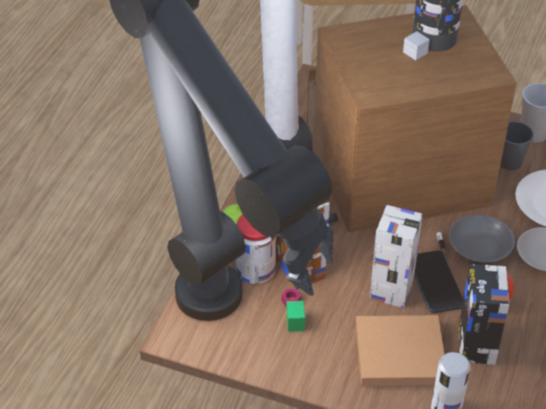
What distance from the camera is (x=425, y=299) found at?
2.219 metres

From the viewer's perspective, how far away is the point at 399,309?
2.210m

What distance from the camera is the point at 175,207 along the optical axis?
3448 millimetres

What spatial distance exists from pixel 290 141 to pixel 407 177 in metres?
0.241

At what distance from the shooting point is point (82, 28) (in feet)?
13.366

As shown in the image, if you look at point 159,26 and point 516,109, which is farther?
point 516,109

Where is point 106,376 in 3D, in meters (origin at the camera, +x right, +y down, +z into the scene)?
(-0.433, 0.446, 3.008)

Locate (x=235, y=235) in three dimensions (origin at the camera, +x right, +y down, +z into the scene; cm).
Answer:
(-6.9, 5.7, 211.0)

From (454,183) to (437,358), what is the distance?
0.403 metres

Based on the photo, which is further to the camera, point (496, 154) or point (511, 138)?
point (511, 138)

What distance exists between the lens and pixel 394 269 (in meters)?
2.147

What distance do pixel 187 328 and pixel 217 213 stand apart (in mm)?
250

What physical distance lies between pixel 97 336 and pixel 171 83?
137.1cm

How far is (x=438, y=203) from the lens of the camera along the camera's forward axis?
236.0 centimetres

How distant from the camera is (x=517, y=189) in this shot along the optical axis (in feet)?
7.925

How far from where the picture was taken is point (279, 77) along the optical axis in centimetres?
218.5

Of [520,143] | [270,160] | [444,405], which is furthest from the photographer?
[520,143]
